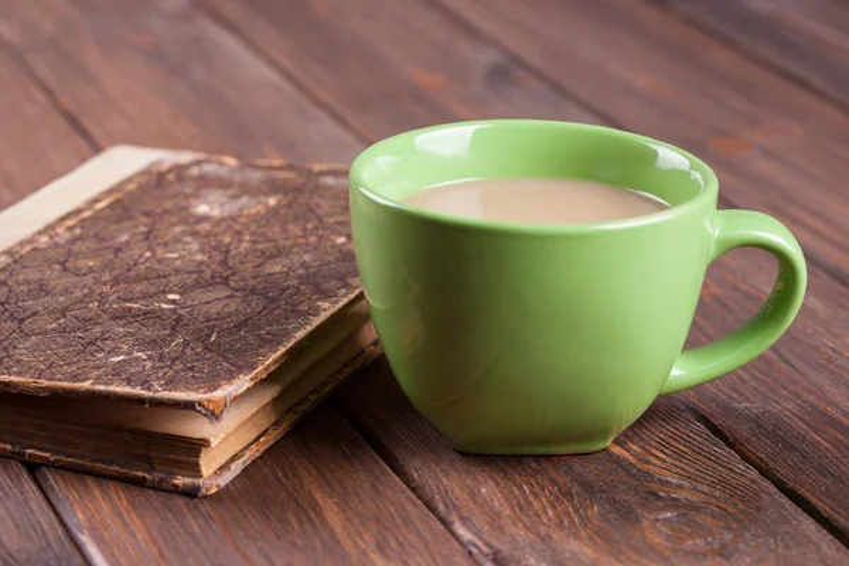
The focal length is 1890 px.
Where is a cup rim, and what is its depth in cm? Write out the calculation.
Pixel: (527, 227)
Endpoints: (348, 176), (716, 190)
Size in the image = √((716 - 348)² + (190 - 176)²) = 368 px
Real size ≈ 9.6 cm
Distance = focal length · real size / size in the image = 1890 · 9.6 / 368 = 49.3 cm
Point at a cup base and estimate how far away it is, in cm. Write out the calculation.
Pixel: (532, 449)
Endpoints: (454, 449), (609, 445)
Size in the image = √((609 - 454)² + (449 - 445)²) = 155 px
Real size ≈ 4.3 cm
Distance = focal length · real size / size in the image = 1890 · 4.3 / 155 = 52.4 cm
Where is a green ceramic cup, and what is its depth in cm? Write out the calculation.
Pixel: (551, 286)
Endpoints: (360, 269), (797, 303)
Size in the image = √((797 - 360)² + (303 - 269)²) = 438 px
Real size ≈ 11.6 cm
Distance = focal length · real size / size in the image = 1890 · 11.6 / 438 = 50.1 cm
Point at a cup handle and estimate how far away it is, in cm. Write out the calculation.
Pixel: (764, 317)
Endpoints: (708, 381), (780, 222)
Size in the image = √((780 - 708)² + (381 - 222)²) = 175 px
Real size ≈ 4.8 cm
Distance = focal length · real size / size in the image = 1890 · 4.8 / 175 = 51.8 cm
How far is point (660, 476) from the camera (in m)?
0.518
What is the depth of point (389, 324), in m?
0.511
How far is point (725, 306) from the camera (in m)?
0.628
